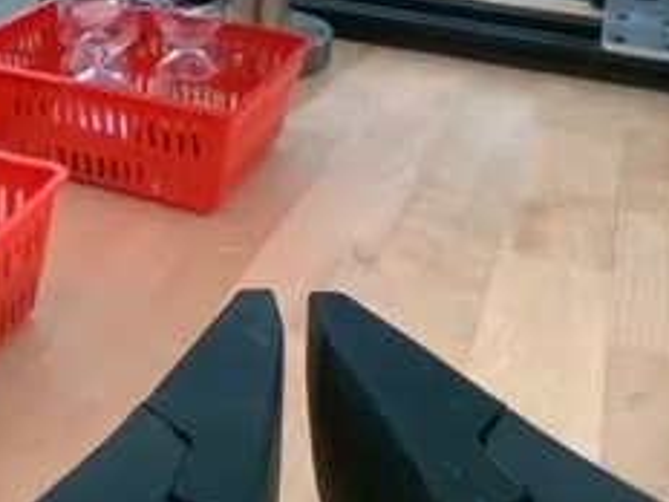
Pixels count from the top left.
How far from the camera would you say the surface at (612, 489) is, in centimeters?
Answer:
Approx. 6.8 centimeters
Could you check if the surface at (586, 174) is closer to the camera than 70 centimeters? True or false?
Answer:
True
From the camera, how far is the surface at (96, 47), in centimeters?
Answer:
Approx. 42.7 centimeters
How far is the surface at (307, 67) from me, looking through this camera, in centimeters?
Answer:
Approx. 56.3 centimeters
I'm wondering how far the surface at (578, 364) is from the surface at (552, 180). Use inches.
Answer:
Approx. 5.8 inches
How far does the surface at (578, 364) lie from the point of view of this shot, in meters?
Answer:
Approx. 0.353 meters
